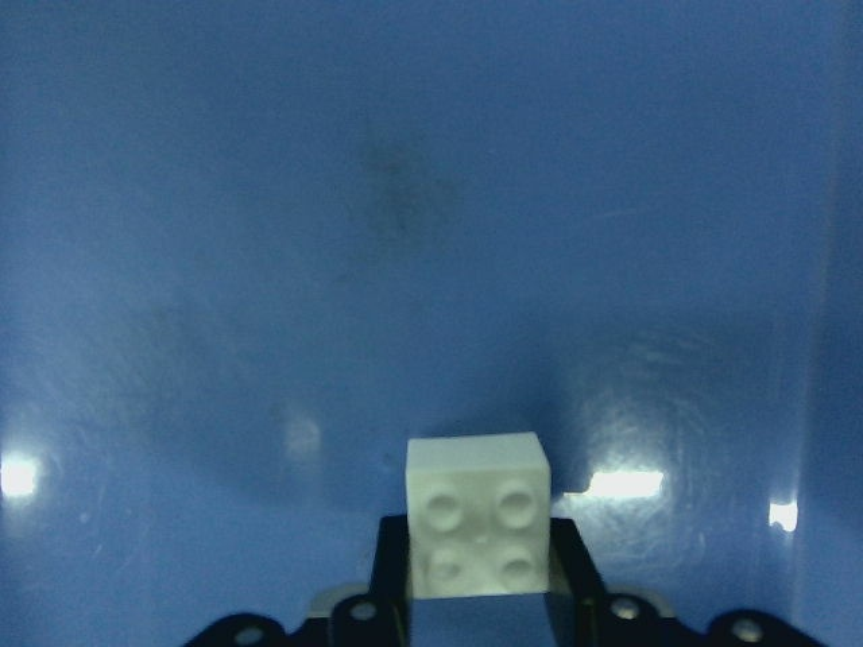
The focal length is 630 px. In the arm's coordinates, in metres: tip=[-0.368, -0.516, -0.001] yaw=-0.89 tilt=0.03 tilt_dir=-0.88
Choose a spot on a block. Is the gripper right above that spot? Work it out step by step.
Block: at (478, 488)
Where the gripper would land: (483, 550)
Gap right in the picture ≈ -0.003 m
Gap up in the picture ≈ 0.022 m
Picture right, in the arm's axes = (cos(yaw), sin(yaw)) = (cos(-0.89), sin(-0.89)) = (0.629, -0.777)
Picture up, in the arm's axes = (-sin(yaw), cos(yaw)) = (0.777, 0.629)
Move = gap right × picture right + gap up × picture up = -0.003 × (0.629, -0.777) + 0.022 × (0.777, 0.629) = (0.015, 0.016) m
Goal = tip + move = (-0.368, -0.516) + (0.015, 0.016) = (-0.353, -0.500) m
Length of the move = √(0.015² + 0.016²) = 0.022 m
Lined up (within 0.02 m)? 0.022 ≥ 0.02, so no
